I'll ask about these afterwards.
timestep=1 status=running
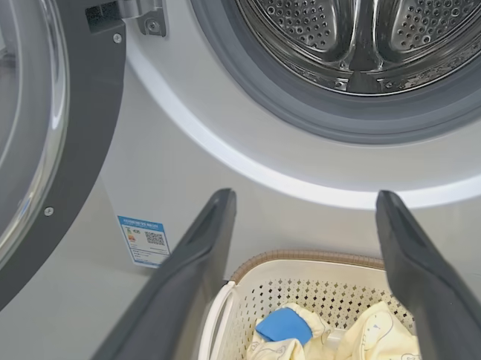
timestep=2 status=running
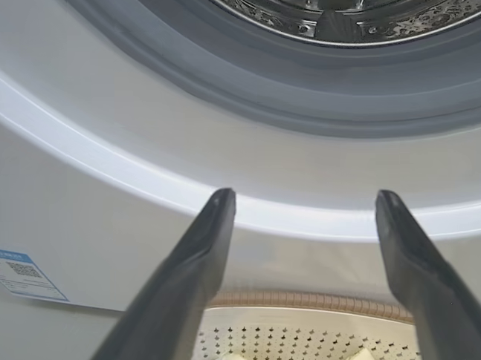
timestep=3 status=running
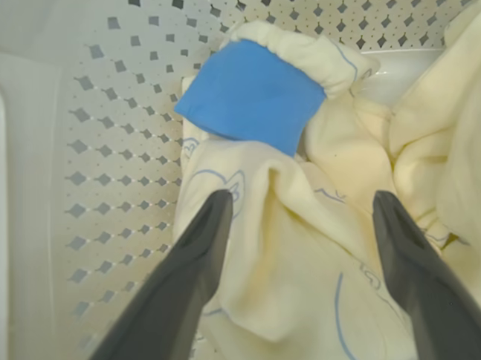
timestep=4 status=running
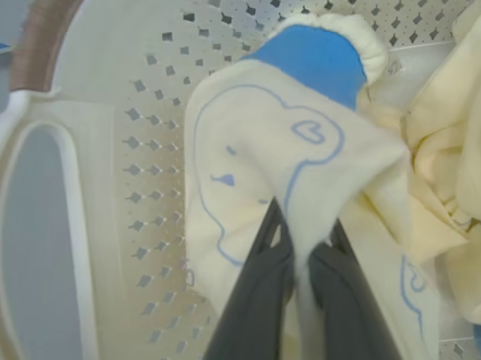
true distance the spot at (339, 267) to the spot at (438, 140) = 11cm
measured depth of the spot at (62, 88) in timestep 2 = 21cm
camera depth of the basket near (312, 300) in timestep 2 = 30cm
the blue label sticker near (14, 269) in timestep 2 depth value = 37cm
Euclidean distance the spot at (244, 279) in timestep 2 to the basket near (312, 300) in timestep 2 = 6cm
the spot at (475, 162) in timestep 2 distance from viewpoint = 19cm
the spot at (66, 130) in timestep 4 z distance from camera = 14cm
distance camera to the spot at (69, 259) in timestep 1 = 63cm
